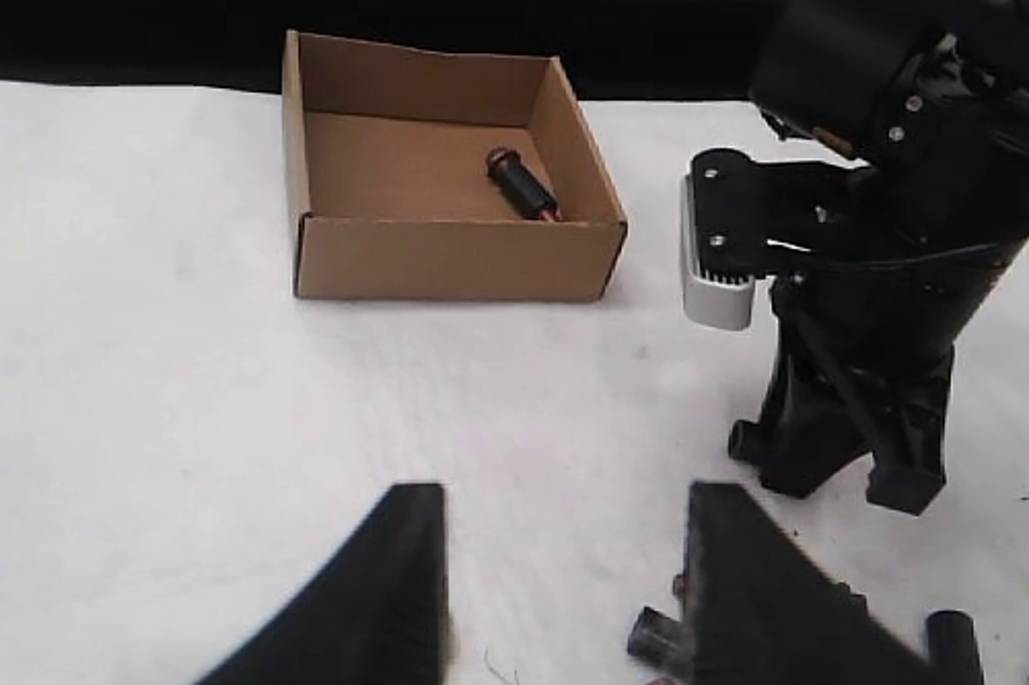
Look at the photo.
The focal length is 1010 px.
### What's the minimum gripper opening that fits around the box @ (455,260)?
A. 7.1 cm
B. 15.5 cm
B

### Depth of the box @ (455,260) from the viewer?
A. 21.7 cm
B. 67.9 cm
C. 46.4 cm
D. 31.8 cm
C

